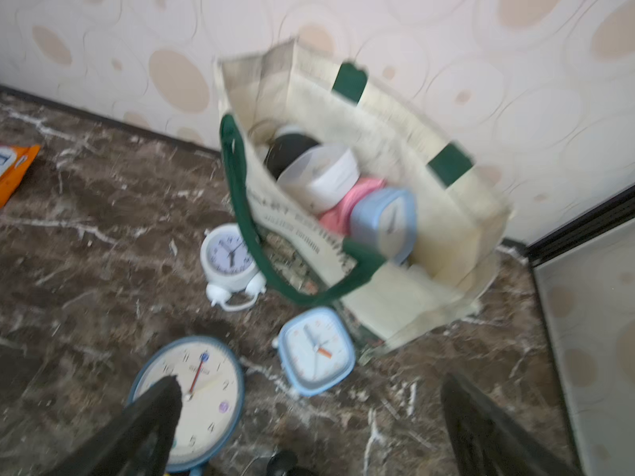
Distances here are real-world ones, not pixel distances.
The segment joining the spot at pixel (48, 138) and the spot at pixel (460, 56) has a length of 0.682 metres.
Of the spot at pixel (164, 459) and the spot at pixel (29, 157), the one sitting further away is the spot at pixel (29, 157).
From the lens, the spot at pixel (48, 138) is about 0.463 metres away.
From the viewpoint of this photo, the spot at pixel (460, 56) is 0.350 metres away.
